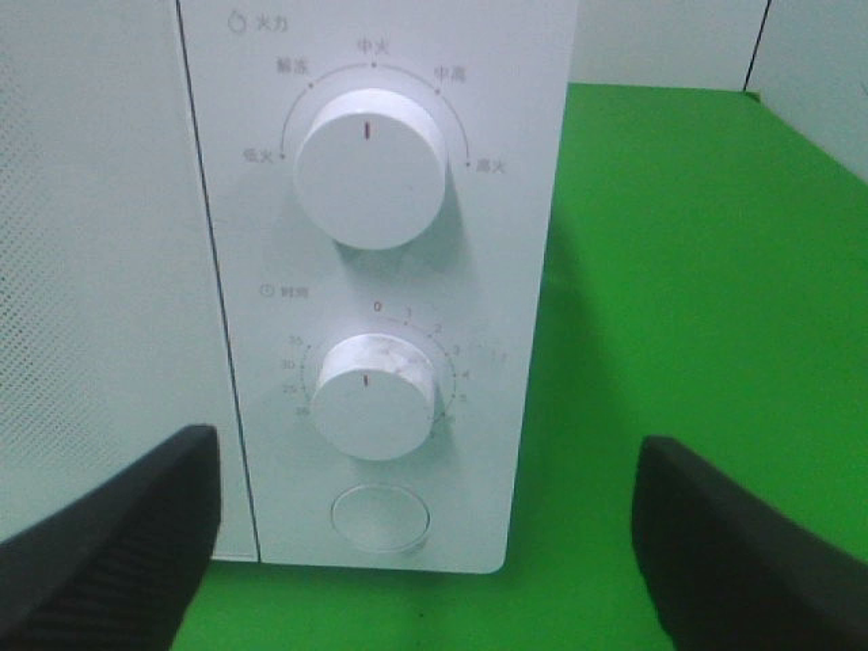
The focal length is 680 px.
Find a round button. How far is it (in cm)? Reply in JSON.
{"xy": [372, 155], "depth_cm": 15.9}
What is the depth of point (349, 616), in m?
0.26
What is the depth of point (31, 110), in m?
0.17
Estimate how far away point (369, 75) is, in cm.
16.5
